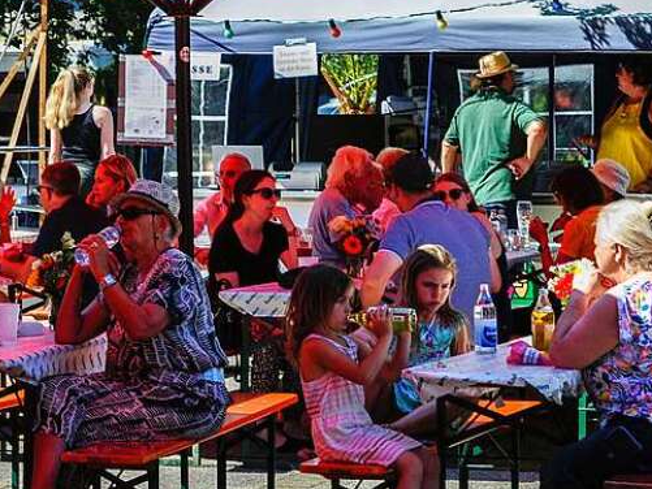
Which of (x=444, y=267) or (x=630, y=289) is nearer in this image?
(x=630, y=289)

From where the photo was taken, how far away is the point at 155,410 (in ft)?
28.1

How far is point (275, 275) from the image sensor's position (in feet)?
39.0

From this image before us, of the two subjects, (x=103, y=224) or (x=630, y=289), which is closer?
(x=630, y=289)

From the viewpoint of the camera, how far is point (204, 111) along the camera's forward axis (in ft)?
73.2

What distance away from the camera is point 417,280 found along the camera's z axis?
9381mm

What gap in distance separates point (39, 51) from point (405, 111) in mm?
5609

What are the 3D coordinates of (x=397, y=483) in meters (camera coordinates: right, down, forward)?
(0.26, 0.88, 8.07)

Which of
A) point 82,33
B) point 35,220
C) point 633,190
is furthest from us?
point 82,33

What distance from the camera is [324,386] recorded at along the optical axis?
27.1ft

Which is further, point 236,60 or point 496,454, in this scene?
point 236,60

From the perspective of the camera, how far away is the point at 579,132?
2193cm

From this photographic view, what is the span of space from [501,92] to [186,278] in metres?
8.53

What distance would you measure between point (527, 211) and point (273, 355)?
3480mm

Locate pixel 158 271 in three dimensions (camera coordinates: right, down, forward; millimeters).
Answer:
(-659, 104, 8581)

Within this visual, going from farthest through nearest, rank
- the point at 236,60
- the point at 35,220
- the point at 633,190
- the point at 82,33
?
the point at 82,33 > the point at 35,220 > the point at 236,60 > the point at 633,190

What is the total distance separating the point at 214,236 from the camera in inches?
472

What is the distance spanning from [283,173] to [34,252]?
9.59 meters

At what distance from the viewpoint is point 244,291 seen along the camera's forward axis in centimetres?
1121

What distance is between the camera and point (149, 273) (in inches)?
339

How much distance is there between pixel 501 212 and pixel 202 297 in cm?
635

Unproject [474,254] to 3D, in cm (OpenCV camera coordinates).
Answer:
(70, 5, 1038)

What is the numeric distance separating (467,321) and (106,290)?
229 centimetres
